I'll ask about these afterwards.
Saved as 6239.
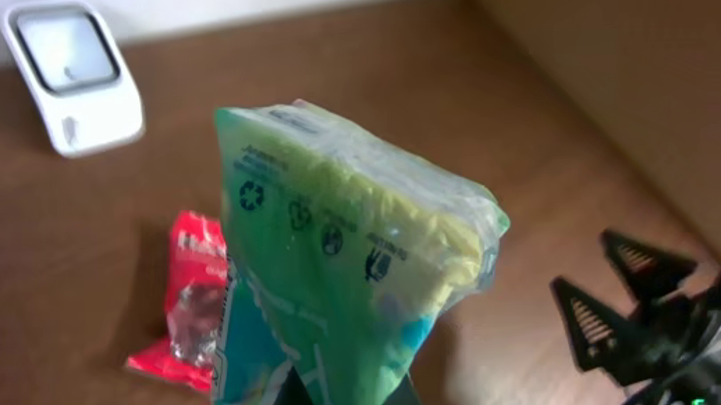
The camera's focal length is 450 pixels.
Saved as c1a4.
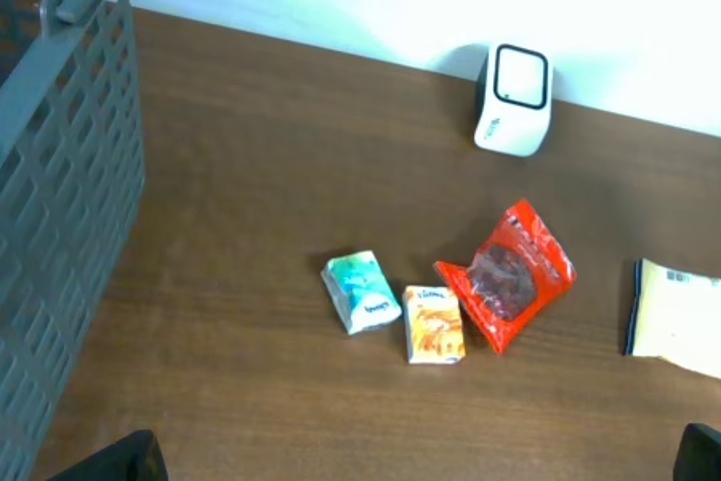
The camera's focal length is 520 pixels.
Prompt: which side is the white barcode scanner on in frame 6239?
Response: Left.

